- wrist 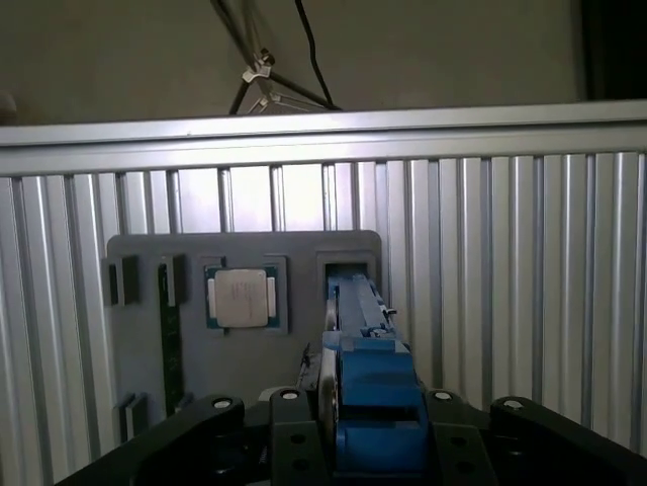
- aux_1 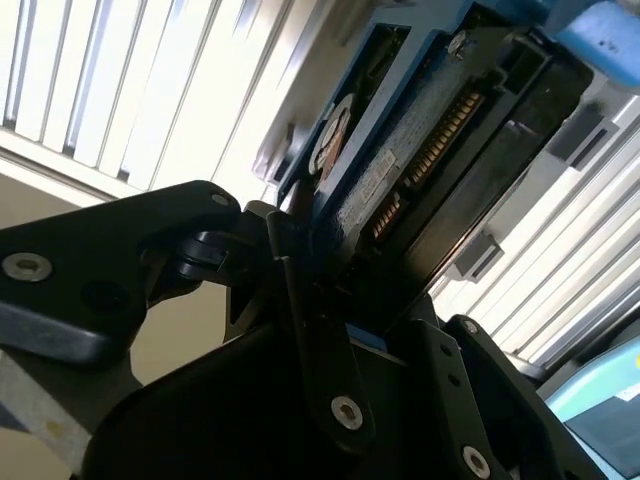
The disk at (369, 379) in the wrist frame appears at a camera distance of 0.10 m.
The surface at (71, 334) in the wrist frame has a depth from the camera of 0.31 m.
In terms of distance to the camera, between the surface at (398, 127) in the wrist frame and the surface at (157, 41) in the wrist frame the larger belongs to the surface at (157, 41) in the wrist frame.
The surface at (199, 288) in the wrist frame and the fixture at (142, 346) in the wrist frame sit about 0.06 m from each other.
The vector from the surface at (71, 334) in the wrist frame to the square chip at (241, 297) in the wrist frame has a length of 0.15 m.
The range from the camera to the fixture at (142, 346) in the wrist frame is 0.30 m.
